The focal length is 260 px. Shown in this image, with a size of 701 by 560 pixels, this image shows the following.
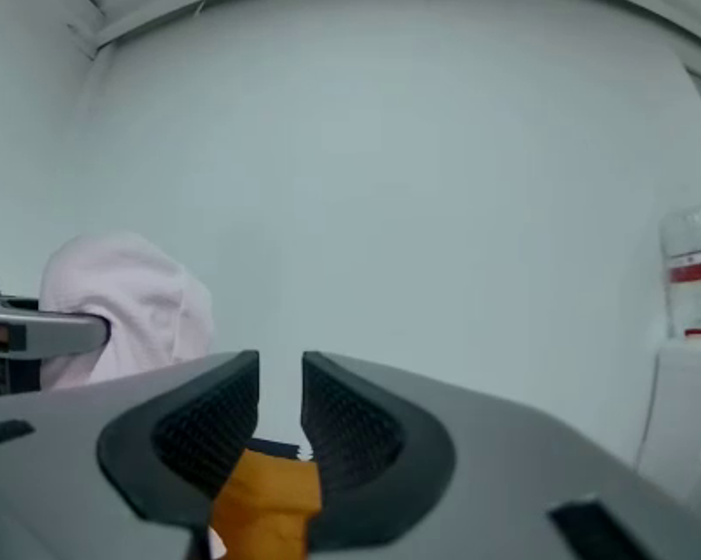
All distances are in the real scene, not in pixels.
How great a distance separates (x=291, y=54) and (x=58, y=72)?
148.1 cm

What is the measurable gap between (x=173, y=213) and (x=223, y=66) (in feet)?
2.473

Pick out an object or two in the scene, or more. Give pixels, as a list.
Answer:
- orange cushion (267, 519)

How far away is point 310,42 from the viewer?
862mm

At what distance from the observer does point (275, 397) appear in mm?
801

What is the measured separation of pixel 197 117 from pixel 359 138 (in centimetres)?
71.5

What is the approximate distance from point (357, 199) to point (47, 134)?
1742 mm

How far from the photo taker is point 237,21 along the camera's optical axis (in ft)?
2.869

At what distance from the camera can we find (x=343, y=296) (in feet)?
2.706

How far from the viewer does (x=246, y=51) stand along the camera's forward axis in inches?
34.06

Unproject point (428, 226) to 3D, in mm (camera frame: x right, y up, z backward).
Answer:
(249, 159, -830)

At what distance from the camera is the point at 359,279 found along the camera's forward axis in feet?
2.711

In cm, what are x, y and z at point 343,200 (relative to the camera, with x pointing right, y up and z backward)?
(-1.6, 25.5, -83.6)

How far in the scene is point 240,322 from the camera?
0.815m

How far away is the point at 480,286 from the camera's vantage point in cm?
82.2
